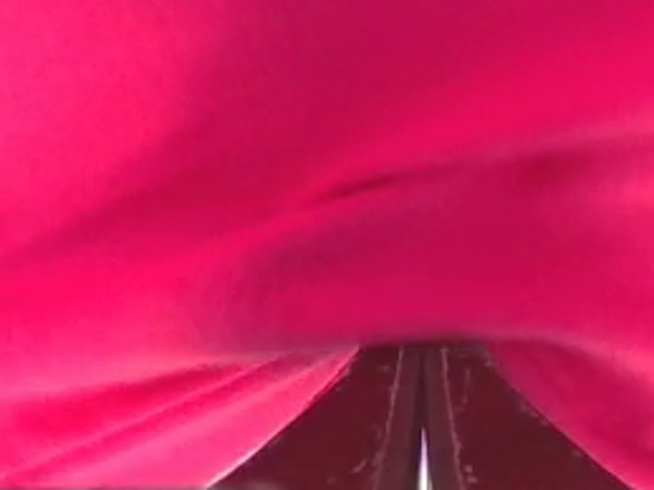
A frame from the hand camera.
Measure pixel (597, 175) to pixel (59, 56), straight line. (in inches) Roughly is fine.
~3 in

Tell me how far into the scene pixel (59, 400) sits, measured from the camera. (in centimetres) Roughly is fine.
The camera is 16 cm from pixel (59, 400).

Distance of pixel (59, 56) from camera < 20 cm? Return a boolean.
True

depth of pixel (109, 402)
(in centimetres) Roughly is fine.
16 cm.

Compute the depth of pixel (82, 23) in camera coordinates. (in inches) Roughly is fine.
Pixel (82, 23) sits about 5 in away.

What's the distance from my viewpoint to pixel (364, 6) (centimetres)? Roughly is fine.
Roughly 12 cm.

